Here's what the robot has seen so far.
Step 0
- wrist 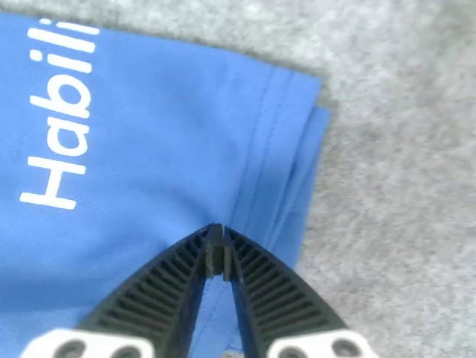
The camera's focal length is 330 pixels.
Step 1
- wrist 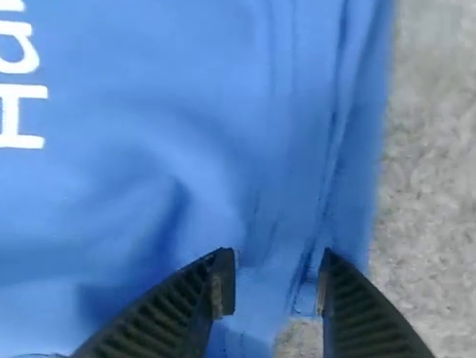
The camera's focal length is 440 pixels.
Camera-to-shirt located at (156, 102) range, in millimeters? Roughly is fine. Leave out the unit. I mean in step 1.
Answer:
117
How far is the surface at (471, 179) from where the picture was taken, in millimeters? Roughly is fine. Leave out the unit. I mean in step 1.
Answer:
120
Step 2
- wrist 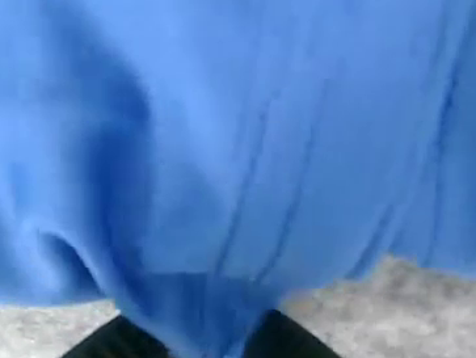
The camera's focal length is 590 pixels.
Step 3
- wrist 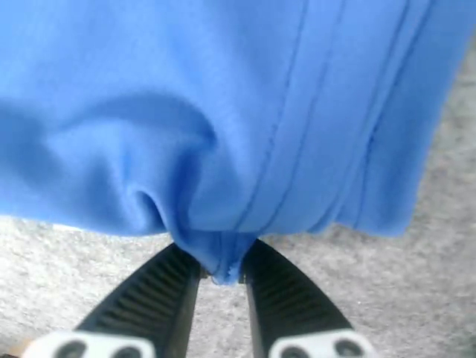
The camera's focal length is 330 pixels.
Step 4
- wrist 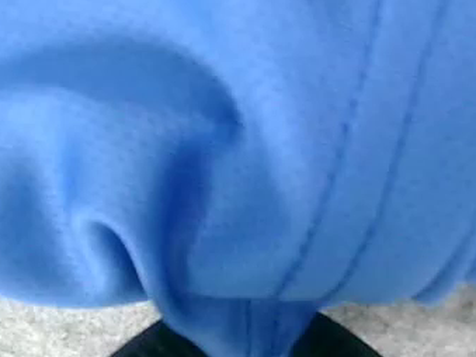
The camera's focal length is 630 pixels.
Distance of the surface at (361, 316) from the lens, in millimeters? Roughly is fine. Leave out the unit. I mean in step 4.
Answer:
113
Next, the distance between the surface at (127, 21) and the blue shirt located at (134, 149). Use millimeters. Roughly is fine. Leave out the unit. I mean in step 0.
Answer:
44
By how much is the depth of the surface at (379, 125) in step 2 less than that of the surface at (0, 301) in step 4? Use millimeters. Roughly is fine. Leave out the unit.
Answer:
49
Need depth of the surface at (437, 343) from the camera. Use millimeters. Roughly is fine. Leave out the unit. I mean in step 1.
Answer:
148
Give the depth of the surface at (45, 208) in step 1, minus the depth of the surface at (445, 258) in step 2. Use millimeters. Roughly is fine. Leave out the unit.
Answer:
36
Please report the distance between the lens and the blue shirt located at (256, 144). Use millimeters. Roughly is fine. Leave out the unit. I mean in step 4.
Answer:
88
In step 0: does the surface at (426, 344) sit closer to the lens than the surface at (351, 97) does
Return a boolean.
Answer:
False
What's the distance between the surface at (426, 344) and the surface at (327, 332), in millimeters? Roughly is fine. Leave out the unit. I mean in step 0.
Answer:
131
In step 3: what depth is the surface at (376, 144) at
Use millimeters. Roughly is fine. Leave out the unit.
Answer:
85
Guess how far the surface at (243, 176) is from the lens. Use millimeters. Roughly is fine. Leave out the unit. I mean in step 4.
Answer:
91
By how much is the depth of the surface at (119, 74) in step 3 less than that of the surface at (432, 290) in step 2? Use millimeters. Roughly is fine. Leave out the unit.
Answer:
23
